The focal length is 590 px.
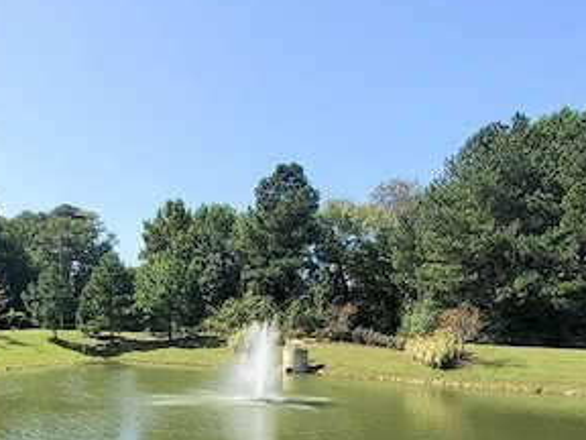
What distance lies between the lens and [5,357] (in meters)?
30.9

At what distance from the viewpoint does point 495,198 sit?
36.6 meters

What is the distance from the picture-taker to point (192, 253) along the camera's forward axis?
1980 inches

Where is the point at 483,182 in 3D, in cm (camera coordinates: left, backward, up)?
(-1103, -3677, 188)

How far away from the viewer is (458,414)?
17.5m

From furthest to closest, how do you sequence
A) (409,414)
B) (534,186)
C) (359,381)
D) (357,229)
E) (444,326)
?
(357,229) → (534,186) → (444,326) → (359,381) → (409,414)

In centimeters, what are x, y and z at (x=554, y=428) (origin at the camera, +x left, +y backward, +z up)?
(-686, -1556, -559)

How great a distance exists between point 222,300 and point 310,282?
7711 millimetres

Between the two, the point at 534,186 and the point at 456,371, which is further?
the point at 534,186

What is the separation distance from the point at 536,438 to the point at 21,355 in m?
28.4

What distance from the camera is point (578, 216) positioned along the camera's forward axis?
35507 mm

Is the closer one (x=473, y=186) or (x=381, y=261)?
(x=473, y=186)

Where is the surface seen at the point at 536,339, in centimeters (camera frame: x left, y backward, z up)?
(-1414, -3536, -723)

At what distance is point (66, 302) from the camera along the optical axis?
3937 cm

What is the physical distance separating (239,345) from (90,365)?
29.2ft

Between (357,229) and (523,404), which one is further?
(357,229)

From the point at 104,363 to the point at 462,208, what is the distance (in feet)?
76.6

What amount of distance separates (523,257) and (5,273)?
4502cm

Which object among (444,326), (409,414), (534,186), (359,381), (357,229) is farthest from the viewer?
(357,229)

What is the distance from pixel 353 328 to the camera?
39257 millimetres

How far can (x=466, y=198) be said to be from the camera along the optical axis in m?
37.7

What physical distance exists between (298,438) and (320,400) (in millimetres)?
6884

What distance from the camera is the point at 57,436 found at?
40.3ft
